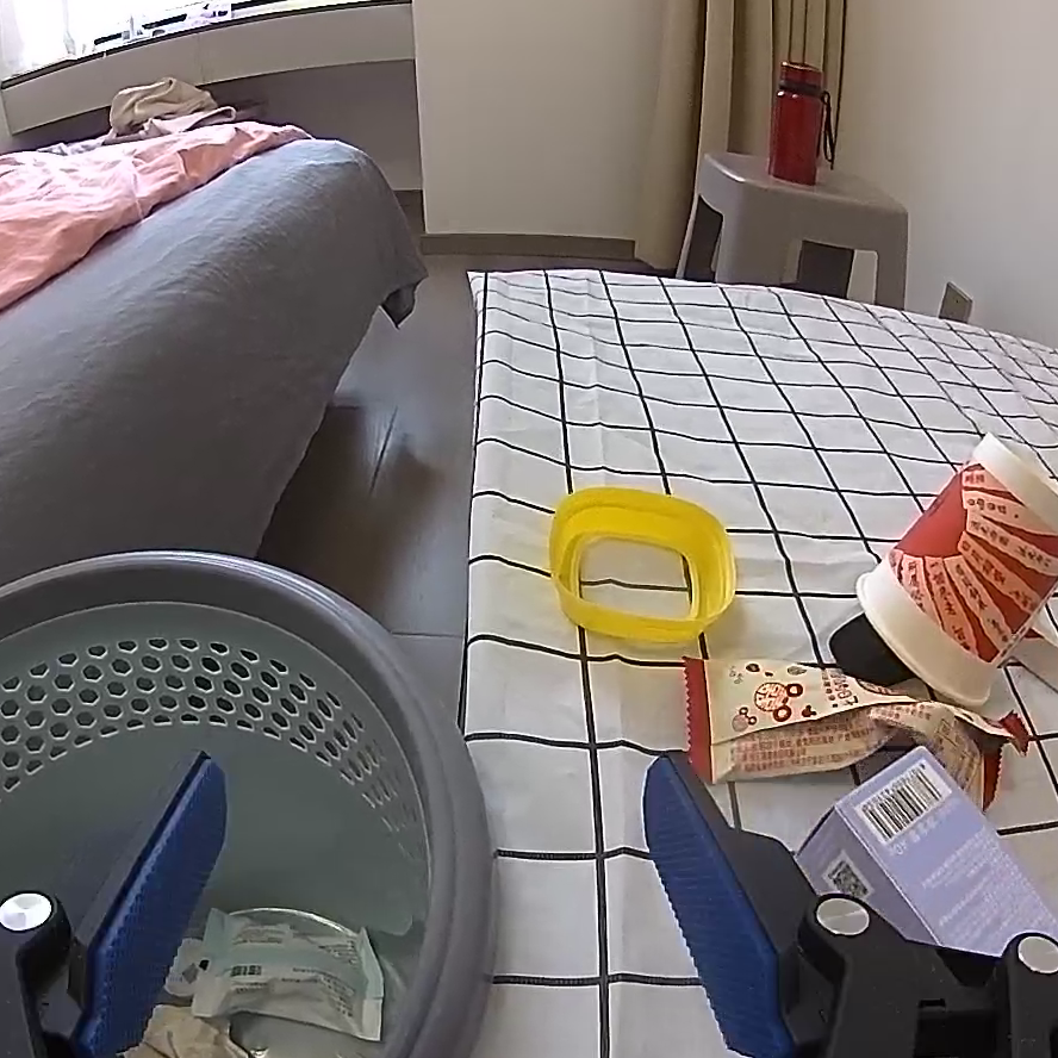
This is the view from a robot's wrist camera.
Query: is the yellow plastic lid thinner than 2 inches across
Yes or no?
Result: No.
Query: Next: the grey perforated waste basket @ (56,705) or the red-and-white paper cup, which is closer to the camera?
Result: The red-and-white paper cup.
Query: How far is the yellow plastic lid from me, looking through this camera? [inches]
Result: Roughly 11.4 inches.
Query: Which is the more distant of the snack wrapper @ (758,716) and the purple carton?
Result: The snack wrapper.
